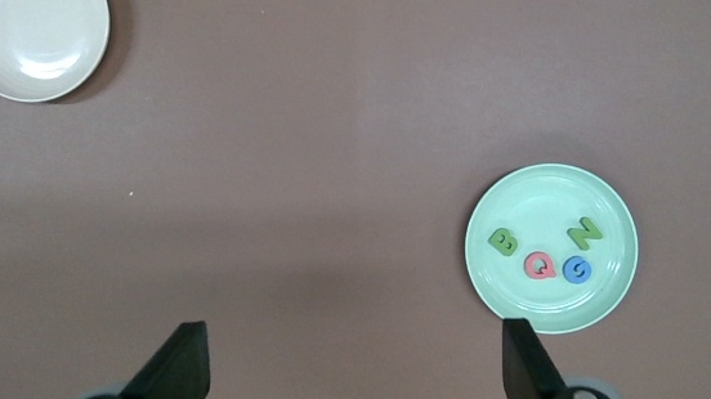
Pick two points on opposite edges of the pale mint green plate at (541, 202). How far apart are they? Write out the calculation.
Actual size ≈ 19.7 cm
Opposite edges: (471, 215), (631, 278)
Size in the image = √((631 − 471)² + (278 − 215)²) = 172 px
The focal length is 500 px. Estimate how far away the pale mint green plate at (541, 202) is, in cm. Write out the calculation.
Distance = focal length × actual size / size in the image = 500 × 19.7 / 172 = 57.3 cm
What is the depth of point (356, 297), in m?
0.612
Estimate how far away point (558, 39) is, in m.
0.597
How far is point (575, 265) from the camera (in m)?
0.589
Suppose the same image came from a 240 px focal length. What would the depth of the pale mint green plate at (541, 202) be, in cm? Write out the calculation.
Distance = focal length × actual size / size in the image = 240 × 19.7 / 172 = 27.5 cm
